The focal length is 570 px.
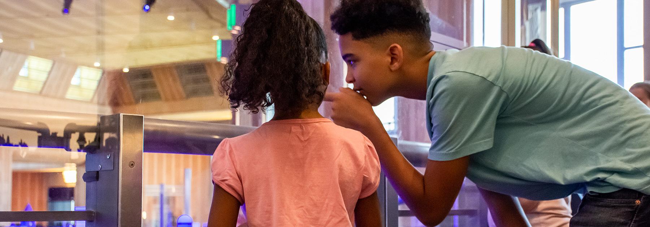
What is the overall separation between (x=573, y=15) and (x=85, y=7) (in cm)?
254

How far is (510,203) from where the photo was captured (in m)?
1.25

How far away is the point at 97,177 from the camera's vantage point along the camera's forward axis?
1.02m

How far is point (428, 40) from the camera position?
1.12m

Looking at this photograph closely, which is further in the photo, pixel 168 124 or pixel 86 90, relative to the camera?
pixel 86 90

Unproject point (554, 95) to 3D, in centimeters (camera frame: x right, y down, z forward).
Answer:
(39, -3, 96)

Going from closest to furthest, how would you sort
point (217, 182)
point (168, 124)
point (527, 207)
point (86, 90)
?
point (217, 182) < point (168, 124) < point (86, 90) < point (527, 207)

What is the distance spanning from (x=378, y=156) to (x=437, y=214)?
15 centimetres

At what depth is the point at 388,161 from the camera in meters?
1.02

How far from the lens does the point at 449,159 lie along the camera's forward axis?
0.97m

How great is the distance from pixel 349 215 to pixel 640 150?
47cm

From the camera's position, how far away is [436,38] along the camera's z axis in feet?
7.29

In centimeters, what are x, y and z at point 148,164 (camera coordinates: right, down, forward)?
(-39, 11, 128)

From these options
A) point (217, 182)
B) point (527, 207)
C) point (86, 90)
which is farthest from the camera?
point (527, 207)

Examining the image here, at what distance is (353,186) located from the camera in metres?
0.93

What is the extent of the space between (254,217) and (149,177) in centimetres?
50

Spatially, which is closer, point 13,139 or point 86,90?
point 13,139

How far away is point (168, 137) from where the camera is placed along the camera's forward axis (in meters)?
1.09

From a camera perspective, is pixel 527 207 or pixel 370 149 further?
pixel 527 207

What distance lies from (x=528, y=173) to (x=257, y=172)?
18.1 inches

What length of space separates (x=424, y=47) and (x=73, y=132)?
26.4 inches

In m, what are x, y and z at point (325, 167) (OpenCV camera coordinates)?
(0.00, 0.09, 0.92)

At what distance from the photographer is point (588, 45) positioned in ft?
10.1
